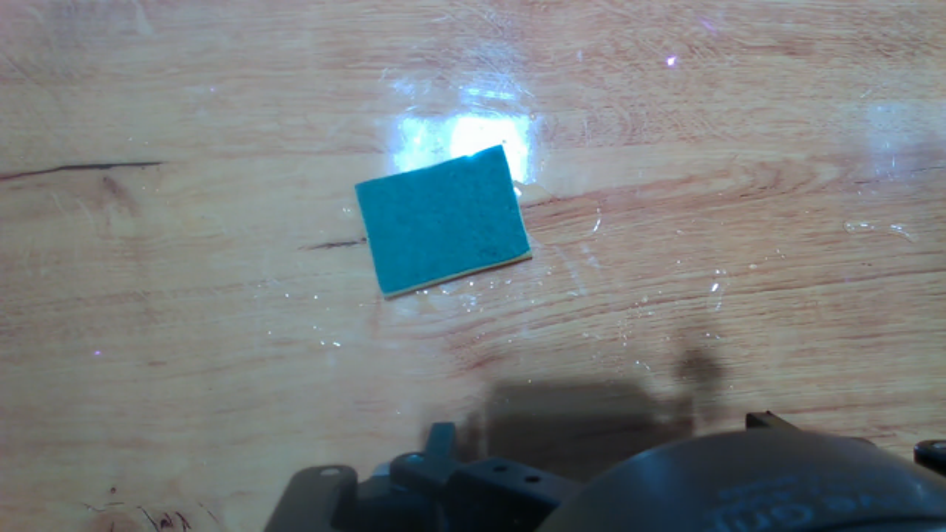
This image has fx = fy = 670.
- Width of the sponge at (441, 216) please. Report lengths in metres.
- 0.092 m
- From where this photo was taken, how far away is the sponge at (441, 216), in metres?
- 0.402 m
